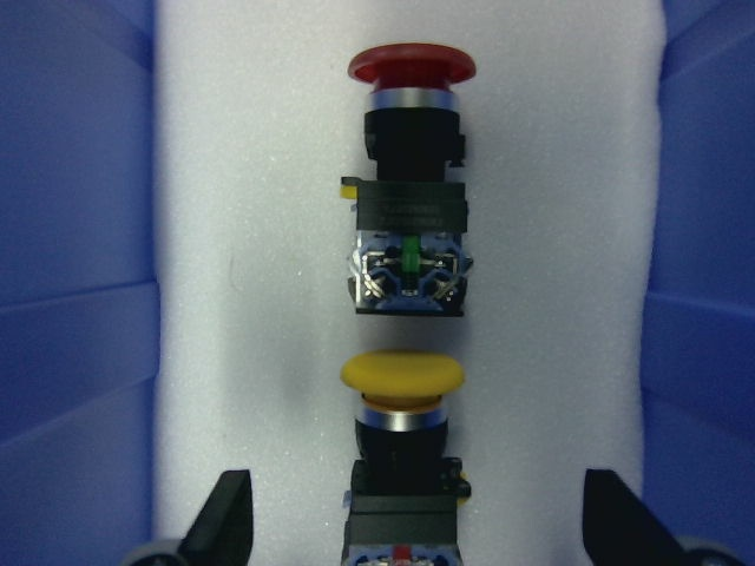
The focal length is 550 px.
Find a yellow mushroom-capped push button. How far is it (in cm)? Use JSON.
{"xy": [402, 374], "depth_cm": 16.3}
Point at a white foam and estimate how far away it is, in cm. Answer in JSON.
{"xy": [261, 106], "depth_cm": 18.7}
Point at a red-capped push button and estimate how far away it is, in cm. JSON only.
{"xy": [426, 65], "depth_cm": 15.4}
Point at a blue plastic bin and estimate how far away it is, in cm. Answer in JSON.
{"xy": [79, 307], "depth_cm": 14.7}
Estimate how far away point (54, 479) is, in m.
0.139
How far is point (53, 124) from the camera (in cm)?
13.8
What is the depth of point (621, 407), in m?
0.190
